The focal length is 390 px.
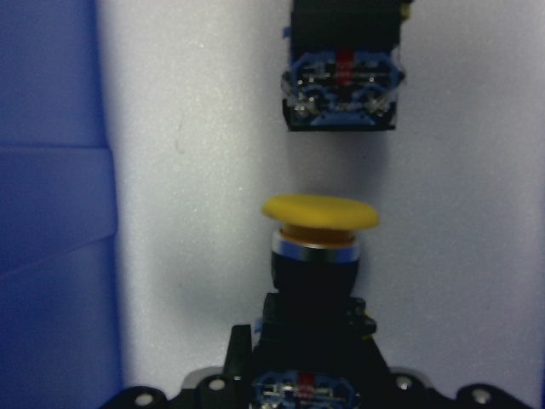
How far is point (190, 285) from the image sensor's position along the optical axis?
15.7 centimetres

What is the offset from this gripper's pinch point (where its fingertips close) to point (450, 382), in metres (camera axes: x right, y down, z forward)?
(0.059, 0.014, 0.000)

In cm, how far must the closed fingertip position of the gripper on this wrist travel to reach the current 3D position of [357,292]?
3.1

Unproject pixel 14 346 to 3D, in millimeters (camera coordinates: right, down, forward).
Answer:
(-67, 36, 100)

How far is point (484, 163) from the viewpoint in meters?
0.15

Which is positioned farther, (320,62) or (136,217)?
(136,217)

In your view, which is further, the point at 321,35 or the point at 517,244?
the point at 517,244

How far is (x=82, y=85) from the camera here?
0.14 metres

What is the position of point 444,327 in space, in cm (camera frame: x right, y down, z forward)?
(6.8, 4.9, 15.8)

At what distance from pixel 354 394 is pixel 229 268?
68 mm

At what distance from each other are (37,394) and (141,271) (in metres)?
0.06

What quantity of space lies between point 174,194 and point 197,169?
13 millimetres

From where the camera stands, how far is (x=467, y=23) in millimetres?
144

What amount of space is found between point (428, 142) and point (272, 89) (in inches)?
2.45

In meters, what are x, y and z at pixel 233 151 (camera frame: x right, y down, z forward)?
(-0.016, -0.021, 0.151)

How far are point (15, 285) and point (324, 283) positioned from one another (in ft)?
0.28

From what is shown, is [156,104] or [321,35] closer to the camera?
[321,35]

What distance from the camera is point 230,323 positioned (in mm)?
159

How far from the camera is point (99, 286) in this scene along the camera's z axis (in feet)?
0.47

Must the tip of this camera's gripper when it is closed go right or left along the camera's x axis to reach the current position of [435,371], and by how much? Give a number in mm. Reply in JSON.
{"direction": "right", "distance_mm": 53}

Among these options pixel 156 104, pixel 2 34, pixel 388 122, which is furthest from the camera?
pixel 156 104

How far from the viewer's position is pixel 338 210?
0.12m

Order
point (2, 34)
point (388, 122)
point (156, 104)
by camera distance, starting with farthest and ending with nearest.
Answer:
point (156, 104) → point (388, 122) → point (2, 34)

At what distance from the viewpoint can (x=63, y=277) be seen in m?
0.12

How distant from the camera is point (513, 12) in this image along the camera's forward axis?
14.3cm
